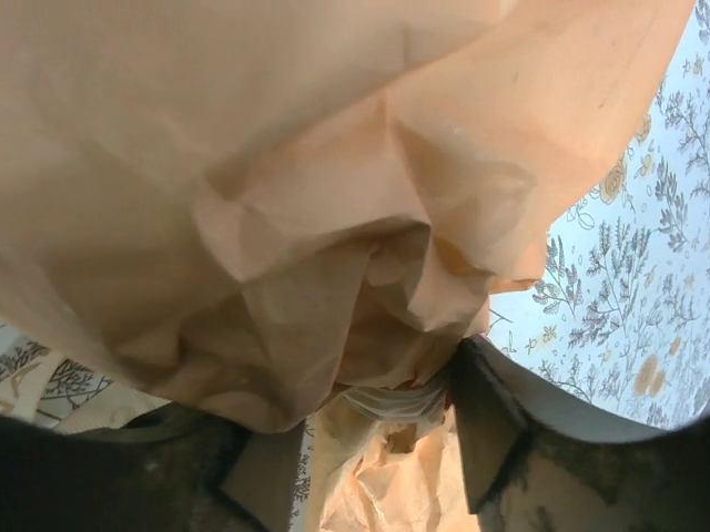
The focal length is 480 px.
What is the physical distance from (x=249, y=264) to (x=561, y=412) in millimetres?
56

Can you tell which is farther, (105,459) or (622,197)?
(622,197)

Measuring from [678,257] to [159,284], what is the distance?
413 millimetres

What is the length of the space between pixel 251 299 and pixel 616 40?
8.7 cm

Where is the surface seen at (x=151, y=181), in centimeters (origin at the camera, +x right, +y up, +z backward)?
(-3.1, 1.3, -7.6)

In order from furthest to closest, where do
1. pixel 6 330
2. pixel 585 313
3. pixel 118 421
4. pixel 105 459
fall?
pixel 585 313, pixel 118 421, pixel 6 330, pixel 105 459

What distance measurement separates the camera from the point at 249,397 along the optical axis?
87 millimetres

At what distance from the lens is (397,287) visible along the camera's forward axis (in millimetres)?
91

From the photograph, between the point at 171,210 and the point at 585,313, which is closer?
the point at 171,210

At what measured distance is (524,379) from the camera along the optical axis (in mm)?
93

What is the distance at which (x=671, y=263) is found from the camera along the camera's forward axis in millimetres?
367

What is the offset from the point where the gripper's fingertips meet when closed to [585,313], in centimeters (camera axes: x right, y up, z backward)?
(14.2, -1.1, -15.4)

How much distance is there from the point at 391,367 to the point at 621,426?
0.156 ft

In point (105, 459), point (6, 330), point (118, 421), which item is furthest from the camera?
point (118, 421)

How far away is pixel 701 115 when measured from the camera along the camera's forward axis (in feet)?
1.056

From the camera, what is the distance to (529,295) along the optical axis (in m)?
0.256

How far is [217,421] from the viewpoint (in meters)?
0.075

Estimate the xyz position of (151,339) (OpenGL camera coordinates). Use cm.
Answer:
(-3.5, -1.3, -8.3)

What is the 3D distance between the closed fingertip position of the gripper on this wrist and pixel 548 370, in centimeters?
19.2

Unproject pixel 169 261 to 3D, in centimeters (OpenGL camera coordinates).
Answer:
(-3.0, 0.1, -8.0)

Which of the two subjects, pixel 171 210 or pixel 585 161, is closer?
pixel 171 210

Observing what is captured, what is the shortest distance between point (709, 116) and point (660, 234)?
0.091m

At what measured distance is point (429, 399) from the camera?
12.3 cm

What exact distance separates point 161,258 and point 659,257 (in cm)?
37.6

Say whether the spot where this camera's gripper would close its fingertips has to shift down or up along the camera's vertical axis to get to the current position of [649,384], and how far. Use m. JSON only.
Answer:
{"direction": "down", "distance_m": 0.087}

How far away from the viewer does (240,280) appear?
0.081m

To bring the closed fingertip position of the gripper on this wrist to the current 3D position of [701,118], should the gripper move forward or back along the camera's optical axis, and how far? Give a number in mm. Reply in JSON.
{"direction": "forward", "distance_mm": 175}
